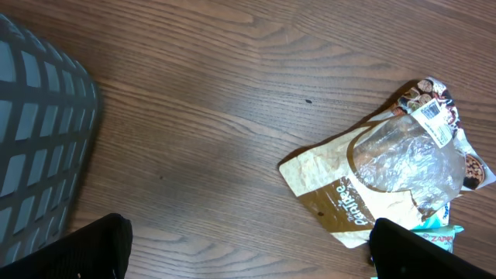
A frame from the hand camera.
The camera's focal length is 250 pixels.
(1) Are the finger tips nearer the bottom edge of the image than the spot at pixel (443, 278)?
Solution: no
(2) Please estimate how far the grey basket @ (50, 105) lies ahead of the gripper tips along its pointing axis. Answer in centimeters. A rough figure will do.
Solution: 11 centimeters
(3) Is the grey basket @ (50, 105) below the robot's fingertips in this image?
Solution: no
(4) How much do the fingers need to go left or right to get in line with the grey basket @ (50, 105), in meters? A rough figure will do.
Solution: 0.15 meters to the left
